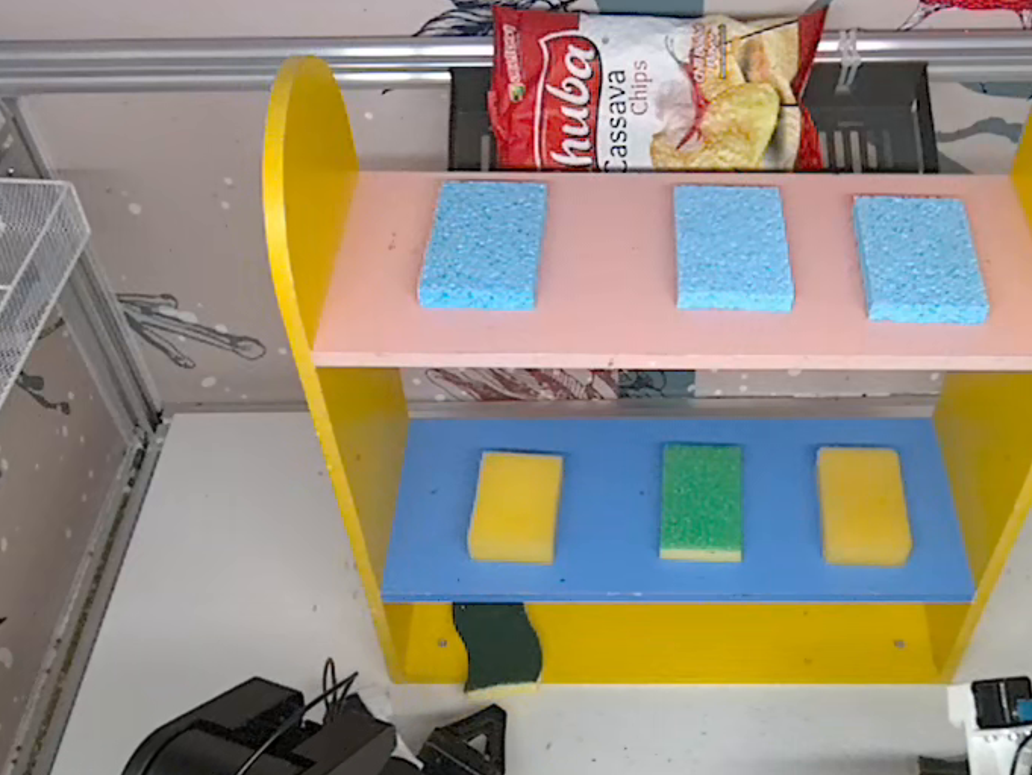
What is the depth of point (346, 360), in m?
0.708
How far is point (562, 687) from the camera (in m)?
0.988
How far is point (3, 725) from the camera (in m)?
1.014
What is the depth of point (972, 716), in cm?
70.8
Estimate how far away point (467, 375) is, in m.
1.253
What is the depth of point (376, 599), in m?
0.909
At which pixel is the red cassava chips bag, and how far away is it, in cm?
(570, 91), 88.6 cm
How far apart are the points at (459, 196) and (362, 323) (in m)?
0.131
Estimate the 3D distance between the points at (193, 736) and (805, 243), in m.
0.504
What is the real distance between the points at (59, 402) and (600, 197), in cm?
66.1
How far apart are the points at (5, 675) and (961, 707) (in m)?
0.846
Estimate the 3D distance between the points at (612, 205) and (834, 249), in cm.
16.0
